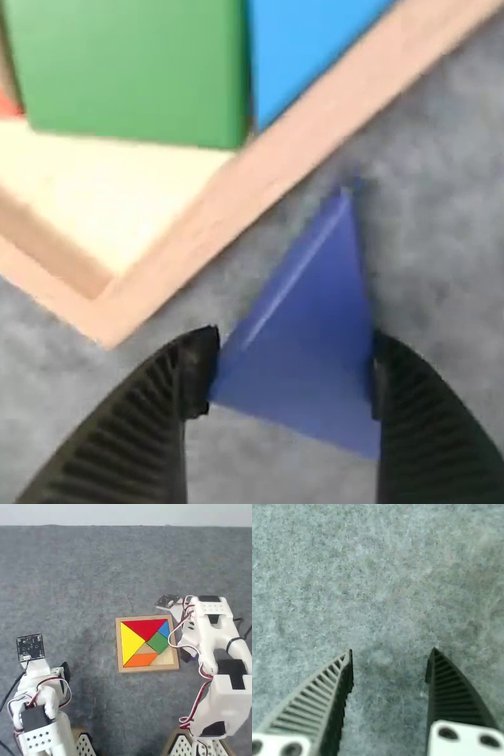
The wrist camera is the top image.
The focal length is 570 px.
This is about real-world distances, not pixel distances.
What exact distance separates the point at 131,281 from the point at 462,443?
0.068 metres

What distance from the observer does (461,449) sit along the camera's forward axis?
0.290ft

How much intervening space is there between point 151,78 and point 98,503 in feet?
0.205

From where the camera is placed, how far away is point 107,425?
3.78 inches

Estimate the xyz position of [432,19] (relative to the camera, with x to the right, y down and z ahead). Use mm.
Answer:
(25, -32, 78)

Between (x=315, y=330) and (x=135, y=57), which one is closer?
(x=135, y=57)

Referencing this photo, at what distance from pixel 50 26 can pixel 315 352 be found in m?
0.072

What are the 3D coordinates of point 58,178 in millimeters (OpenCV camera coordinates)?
(-36, -14, 113)

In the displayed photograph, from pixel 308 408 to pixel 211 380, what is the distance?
2.2 centimetres

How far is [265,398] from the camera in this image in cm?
11.8

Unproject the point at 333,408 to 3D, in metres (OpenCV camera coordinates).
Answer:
(0.017, 0.033, 0.121)

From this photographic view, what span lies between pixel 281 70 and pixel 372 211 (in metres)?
0.033

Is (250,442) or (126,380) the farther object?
(250,442)

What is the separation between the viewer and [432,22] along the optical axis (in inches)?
3.08

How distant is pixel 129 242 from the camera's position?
0.117 m

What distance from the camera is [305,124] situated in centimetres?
9.1

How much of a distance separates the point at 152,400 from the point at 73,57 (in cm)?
5.8

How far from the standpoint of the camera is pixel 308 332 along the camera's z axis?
0.110 meters

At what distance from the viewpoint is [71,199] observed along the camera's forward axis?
0.377 feet

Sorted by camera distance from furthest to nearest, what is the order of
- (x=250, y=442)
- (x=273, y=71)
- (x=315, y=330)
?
(x=250, y=442), (x=315, y=330), (x=273, y=71)

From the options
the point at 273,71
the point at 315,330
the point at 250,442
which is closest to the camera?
the point at 273,71

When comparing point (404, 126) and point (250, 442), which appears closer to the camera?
point (404, 126)

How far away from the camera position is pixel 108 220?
0.115m
